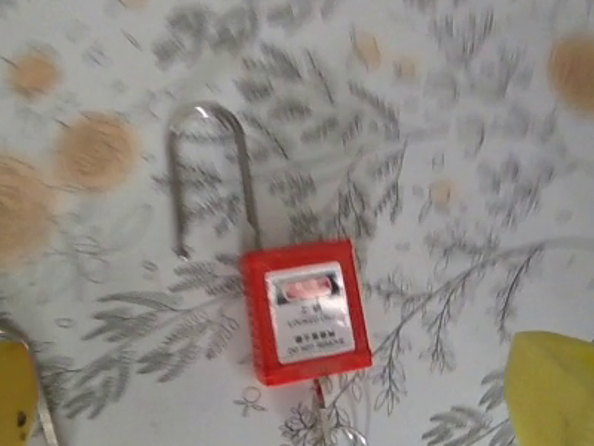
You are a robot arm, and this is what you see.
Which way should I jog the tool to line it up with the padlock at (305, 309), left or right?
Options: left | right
right
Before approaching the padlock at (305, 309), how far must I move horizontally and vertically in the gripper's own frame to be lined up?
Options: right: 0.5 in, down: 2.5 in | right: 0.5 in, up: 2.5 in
right: 0.5 in, down: 2.5 in
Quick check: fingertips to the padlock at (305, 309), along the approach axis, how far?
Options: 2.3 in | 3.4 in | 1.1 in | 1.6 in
3.4 in
